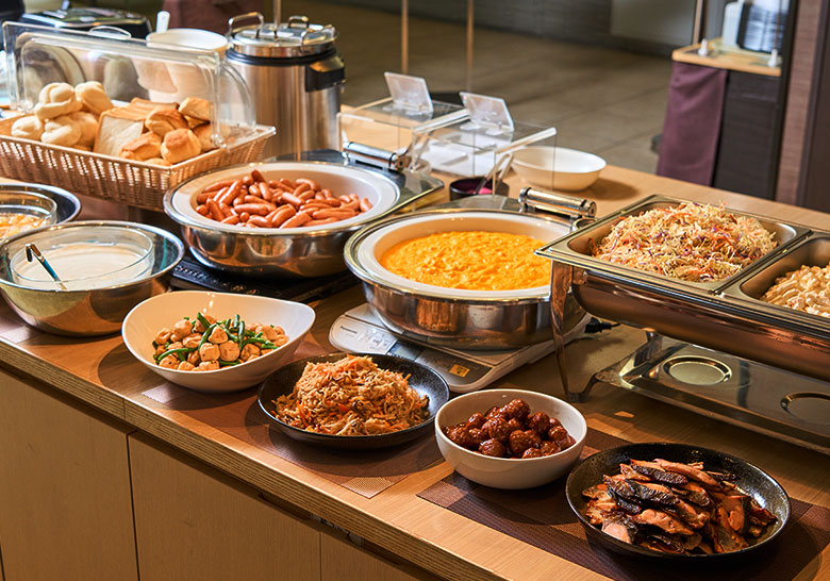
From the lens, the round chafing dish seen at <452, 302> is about 1.84 metres away.
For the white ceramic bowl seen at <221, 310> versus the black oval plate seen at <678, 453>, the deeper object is the white ceramic bowl.
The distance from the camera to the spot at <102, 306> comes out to 1.98 metres.
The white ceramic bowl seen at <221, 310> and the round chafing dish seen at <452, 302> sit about 0.35 metres from each other.
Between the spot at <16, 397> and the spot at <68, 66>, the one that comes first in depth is the spot at <16, 397>.
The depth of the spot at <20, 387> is 2.02 metres.
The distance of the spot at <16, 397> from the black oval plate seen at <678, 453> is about 0.96 metres.
